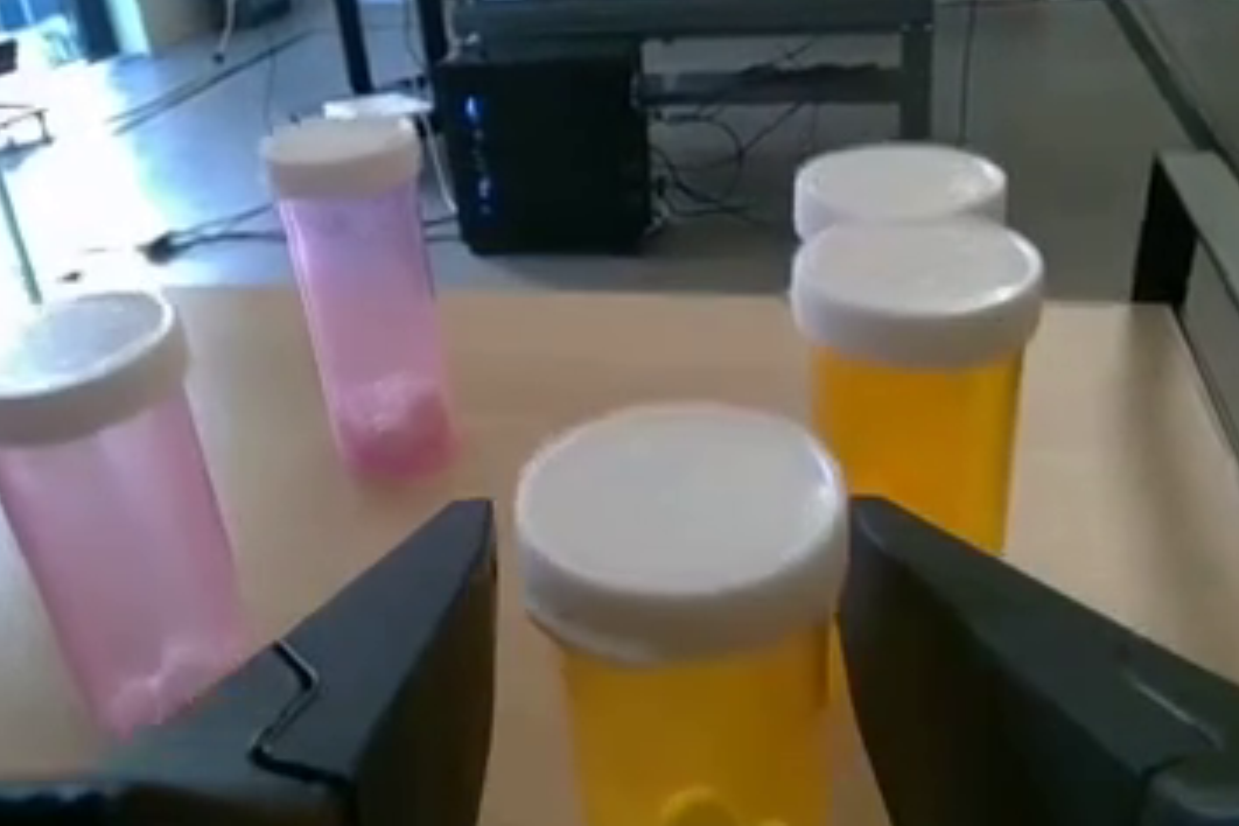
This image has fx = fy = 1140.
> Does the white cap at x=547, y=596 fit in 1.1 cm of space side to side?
No.
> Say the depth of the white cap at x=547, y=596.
Roughly 3.4 in.
